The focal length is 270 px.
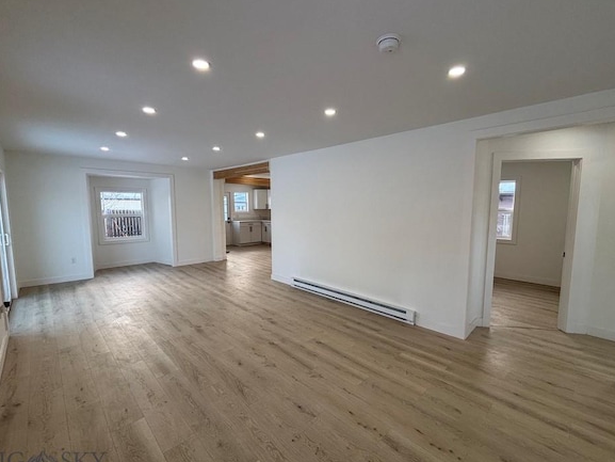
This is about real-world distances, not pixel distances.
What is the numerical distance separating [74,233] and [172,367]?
4731 mm

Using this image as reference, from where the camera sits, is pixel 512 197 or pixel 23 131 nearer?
pixel 23 131

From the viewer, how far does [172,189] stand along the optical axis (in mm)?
6802

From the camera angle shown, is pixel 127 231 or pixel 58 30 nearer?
pixel 58 30

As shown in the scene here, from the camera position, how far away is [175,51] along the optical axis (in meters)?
1.72

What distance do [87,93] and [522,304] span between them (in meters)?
5.96

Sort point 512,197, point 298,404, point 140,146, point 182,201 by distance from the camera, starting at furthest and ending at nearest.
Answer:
point 182,201, point 512,197, point 140,146, point 298,404

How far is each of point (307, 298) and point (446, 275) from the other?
2.20 metres

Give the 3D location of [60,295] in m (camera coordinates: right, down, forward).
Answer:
(-4.18, 1.09, 4.75)

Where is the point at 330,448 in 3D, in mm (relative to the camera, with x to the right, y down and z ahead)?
(151, 1363, 1675)

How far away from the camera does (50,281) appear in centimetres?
544

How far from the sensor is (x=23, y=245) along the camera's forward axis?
5167 mm

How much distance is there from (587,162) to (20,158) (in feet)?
28.3

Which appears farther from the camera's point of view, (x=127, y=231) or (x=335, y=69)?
(x=127, y=231)

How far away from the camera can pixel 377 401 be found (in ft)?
6.79

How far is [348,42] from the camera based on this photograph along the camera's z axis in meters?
1.58

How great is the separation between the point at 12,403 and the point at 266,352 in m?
1.95

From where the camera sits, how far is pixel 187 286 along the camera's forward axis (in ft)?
17.2

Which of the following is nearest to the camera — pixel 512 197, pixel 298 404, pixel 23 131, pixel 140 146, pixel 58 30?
pixel 58 30

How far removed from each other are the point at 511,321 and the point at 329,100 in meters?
3.60

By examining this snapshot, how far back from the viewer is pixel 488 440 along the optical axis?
66.9 inches

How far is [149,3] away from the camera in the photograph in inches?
52.0

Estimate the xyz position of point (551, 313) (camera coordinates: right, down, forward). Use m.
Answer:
(3.51, 1.18, 3.73)
